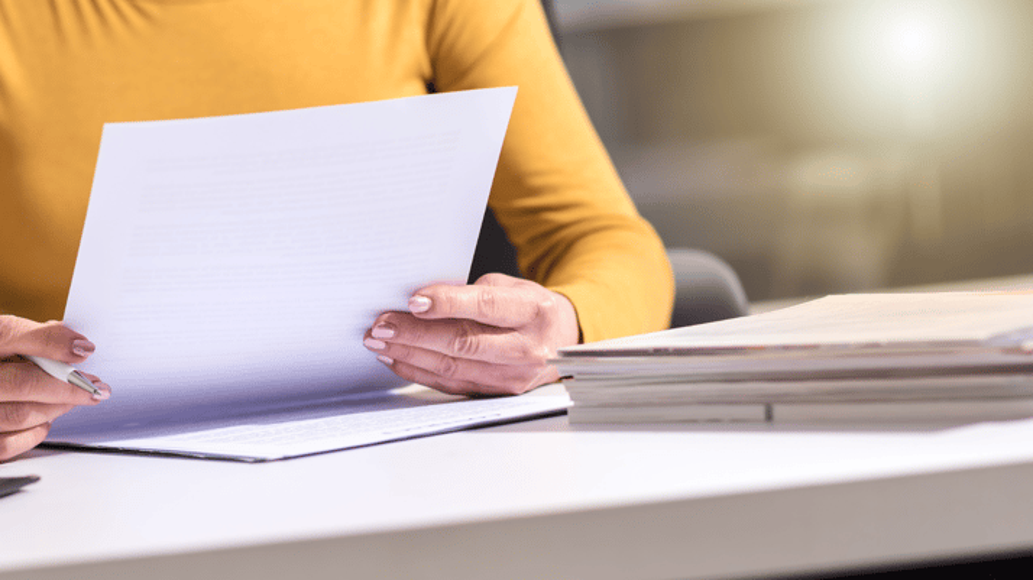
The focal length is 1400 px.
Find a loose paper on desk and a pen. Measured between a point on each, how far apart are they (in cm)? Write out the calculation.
Loose paper on desk: pixel (268, 256), depth ≈ 71.6 cm
Pen: pixel (64, 373), depth ≈ 70.3 cm
Offset across the image ≈ 11.7 cm
Depth offset = 71.6 − 70.3 = 1.3 cm
Total distance = √(offset across the image² + depth offset²) = √(11.7² + 1.3²) = 11.8 cm
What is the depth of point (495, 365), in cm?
80.9
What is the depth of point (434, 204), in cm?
73.0
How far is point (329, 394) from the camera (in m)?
0.835
